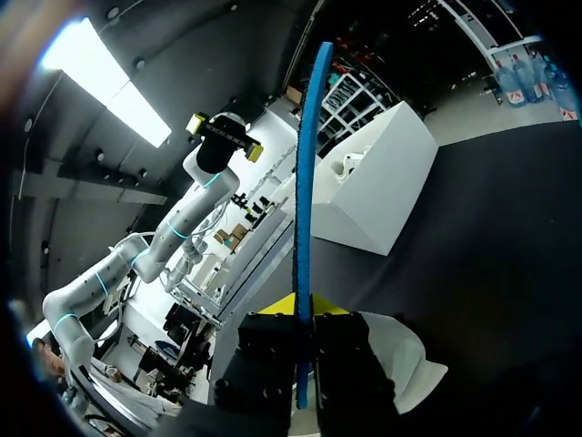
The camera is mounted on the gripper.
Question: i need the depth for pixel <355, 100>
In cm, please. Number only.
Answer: 323.5

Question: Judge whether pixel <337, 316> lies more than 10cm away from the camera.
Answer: nope

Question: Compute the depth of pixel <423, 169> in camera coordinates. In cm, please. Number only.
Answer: 32.3

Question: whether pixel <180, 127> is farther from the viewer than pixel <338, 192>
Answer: yep

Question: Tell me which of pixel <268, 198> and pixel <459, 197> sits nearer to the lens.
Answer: pixel <459, 197>

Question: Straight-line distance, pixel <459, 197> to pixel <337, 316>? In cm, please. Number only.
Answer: 28.6

